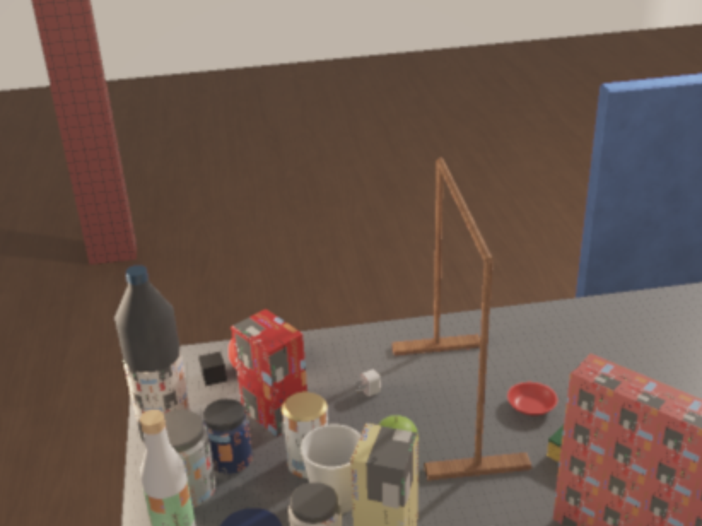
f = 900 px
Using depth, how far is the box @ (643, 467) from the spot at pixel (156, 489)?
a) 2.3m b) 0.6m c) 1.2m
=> b)
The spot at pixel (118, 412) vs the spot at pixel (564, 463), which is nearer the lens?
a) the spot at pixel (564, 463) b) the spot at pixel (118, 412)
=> a)
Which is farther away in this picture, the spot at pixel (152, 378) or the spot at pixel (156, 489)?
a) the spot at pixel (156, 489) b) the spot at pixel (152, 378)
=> b)
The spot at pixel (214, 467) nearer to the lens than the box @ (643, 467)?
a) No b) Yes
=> a)
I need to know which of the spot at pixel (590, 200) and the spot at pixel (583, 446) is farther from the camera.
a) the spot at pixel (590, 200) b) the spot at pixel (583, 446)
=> a)
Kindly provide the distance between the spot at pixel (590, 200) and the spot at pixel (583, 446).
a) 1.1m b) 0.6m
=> a)
